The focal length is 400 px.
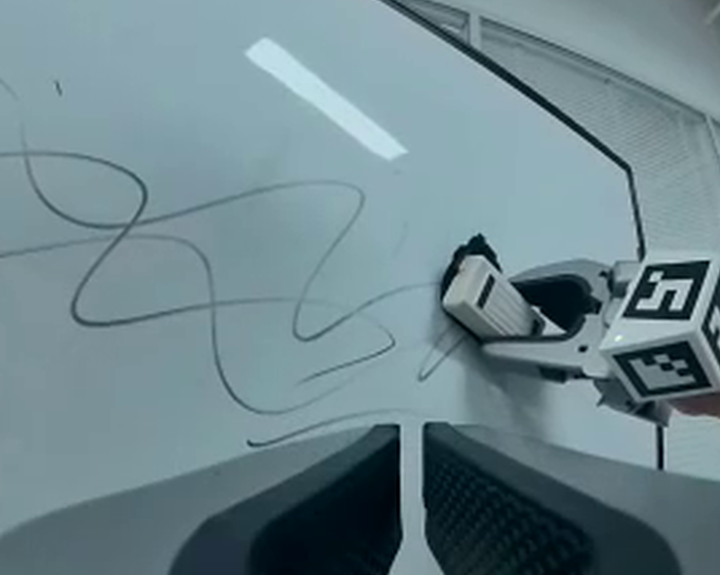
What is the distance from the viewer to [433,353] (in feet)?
1.098

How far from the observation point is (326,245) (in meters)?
0.304

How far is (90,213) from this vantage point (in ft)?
0.741

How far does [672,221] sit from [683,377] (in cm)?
118.8

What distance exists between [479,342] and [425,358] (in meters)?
0.063

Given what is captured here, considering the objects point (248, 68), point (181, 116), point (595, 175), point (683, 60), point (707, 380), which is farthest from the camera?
point (683, 60)

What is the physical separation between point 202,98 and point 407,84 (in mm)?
206

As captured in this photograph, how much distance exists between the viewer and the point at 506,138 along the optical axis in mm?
446

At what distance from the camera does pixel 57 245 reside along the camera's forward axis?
0.703 feet

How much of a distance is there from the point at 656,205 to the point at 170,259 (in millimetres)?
1351

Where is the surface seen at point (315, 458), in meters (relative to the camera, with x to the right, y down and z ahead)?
(-0.011, 0.040, 0.095)

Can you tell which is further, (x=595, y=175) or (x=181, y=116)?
(x=595, y=175)

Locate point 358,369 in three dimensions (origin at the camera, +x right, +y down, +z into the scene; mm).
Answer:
(-1, 61, 300)

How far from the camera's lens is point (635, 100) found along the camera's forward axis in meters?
1.165

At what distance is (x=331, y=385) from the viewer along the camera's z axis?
28.7cm

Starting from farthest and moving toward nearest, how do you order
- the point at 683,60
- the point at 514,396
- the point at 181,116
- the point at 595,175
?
the point at 683,60, the point at 595,175, the point at 514,396, the point at 181,116

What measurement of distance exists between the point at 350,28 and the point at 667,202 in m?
1.246

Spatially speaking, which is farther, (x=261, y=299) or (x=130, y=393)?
(x=261, y=299)

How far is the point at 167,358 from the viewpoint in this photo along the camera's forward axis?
0.238 metres

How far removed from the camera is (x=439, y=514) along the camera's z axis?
106mm

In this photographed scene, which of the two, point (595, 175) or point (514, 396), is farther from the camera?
point (595, 175)

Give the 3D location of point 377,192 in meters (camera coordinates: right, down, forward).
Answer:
(0.014, -0.080, 0.335)

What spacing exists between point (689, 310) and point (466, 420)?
0.203 meters
